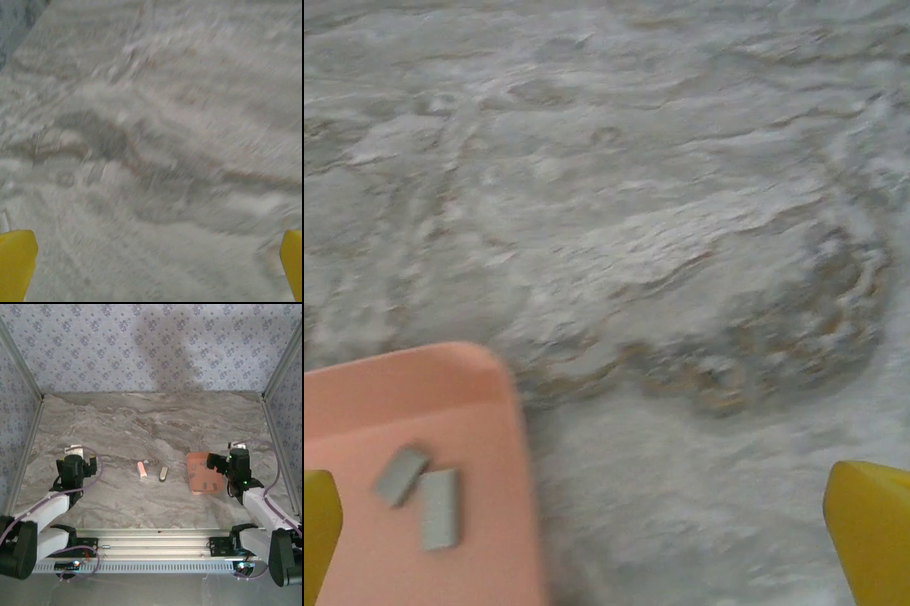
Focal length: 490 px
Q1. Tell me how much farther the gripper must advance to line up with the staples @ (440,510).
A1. about 5.6 cm

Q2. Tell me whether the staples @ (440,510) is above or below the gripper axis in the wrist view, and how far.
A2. 6.8 cm down

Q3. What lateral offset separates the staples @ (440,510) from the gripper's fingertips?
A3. 4.9 cm to the left

